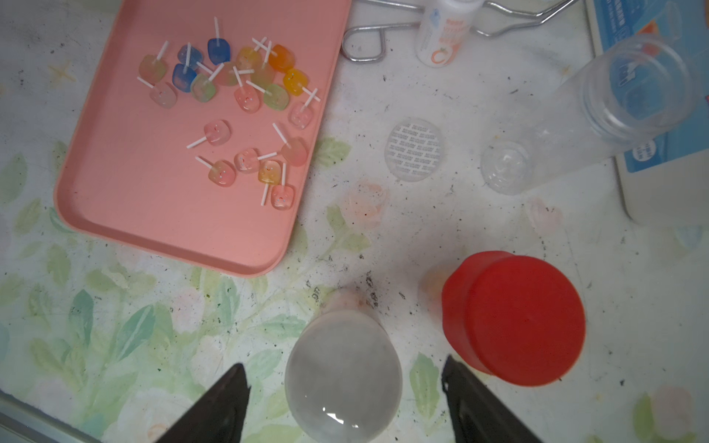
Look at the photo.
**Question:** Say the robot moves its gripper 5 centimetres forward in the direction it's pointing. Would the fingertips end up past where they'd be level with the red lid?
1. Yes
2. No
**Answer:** 1

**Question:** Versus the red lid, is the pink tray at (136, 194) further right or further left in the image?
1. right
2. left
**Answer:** 2

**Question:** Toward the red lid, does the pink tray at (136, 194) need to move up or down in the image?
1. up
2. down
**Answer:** 2

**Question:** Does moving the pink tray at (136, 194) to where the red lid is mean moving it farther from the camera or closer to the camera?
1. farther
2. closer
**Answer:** 2

